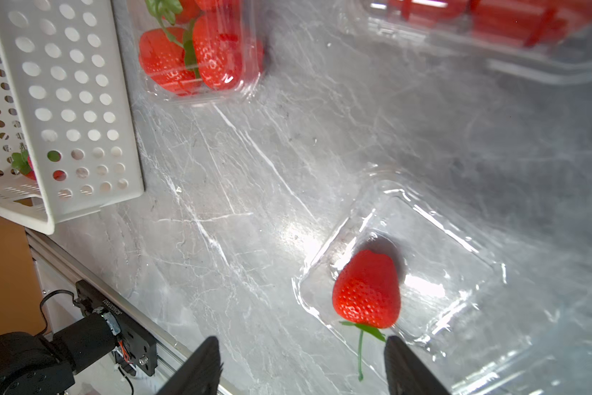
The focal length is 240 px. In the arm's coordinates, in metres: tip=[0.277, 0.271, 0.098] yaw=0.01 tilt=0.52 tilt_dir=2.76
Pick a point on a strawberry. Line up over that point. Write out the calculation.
Strawberry: at (366, 298)
Going straight down, the gripper lands at: (347, 281)
Gap right in the picture ≈ 0.011 m
Gap up in the picture ≈ -0.005 m
Picture right, in the arm's axes = (cos(yaw), sin(yaw)) = (cos(0.01), sin(0.01)) = (1.000, 0.010)
Picture up, in the arm's axes = (-sin(yaw), cos(yaw)) = (-0.010, 1.000)
Move = gap right × picture right + gap up × picture up = 0.011 × (1.000, 0.010) + (-0.005) × (-0.010, 1.000) = (0.011, -0.005) m
New position = tip + move = (0.277, 0.271) + (0.011, -0.005) = (0.288, 0.266) m
Length of the move = √(0.011² + (-0.005)²) = 0.012 m
Lined up before the move (within 0.02 m)? 0.012 < 0.02, so yes
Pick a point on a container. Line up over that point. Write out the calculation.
Container: at (198, 39)
Going straight down, the gripper lands at: (347, 281)
Gap right in the picture ≈ -0.092 m
Gap up in the picture ≈ 0.125 m
Picture right, in the arm's axes = (cos(yaw), sin(yaw)) = (cos(0.01), sin(0.01)) = (1.000, 0.010)
Picture up, in the arm's axes = (-sin(yaw), cos(yaw)) = (-0.010, 1.000)
Move = gap right × picture right + gap up × picture up = -0.092 × (1.000, 0.010) + 0.125 × (-0.010, 1.000) = (-0.093, 0.124) m
New position = tip + move = (0.277, 0.271) + (-0.093, 0.124) = (0.184, 0.395) m
Length of the move = √((-0.093)² + 0.124²) = 0.155 m
Lined up before the move (within 0.02 m)? 0.155 ≥ 0.02, so no
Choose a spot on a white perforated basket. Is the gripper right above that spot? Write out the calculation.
White perforated basket: at (47, 96)
Going straight down, the gripper lands at: (347, 281)
Gap right in the picture ≈ -0.233 m
Gap up in the picture ≈ 0.102 m
Picture right, in the arm's axes = (cos(yaw), sin(yaw)) = (cos(0.01), sin(0.01)) = (1.000, 0.010)
Picture up, in the arm's axes = (-sin(yaw), cos(yaw)) = (-0.010, 1.000)
Move = gap right × picture right + gap up × picture up = -0.233 × (1.000, 0.010) + 0.102 × (-0.010, 1.000) = (-0.234, 0.100) m
New position = tip + move = (0.277, 0.271) + (-0.234, 0.100) = (0.043, 0.371) m
Length of the move = √((-0.234)² + 0.100²) = 0.254 m
Lined up (within 0.02 m)? 0.254 ≥ 0.02, so no
